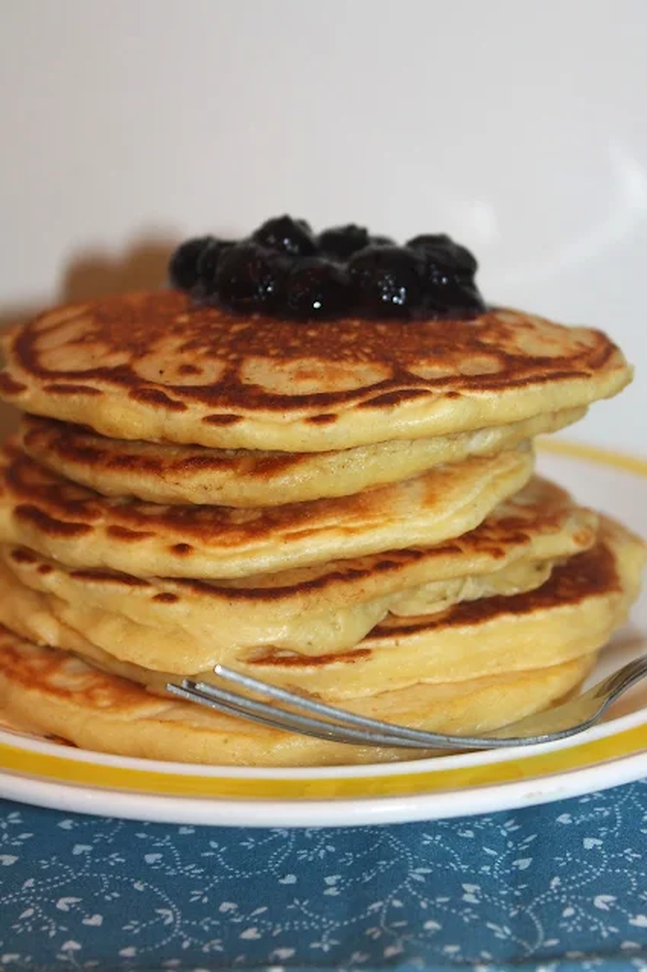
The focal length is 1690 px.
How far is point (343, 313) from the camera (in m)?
0.340
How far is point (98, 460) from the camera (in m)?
0.312
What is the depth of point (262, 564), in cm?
29.4
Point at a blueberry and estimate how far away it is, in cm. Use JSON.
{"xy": [387, 281], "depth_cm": 33.7}
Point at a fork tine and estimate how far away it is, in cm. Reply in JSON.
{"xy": [332, 716], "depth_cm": 28.5}
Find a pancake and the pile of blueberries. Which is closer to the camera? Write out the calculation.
Pancake: at (258, 468), depth ~ 30.0 cm
Pile of blueberries: at (328, 274), depth ~ 33.7 cm
Depths: 30.0 < 33.7
Answer: pancake
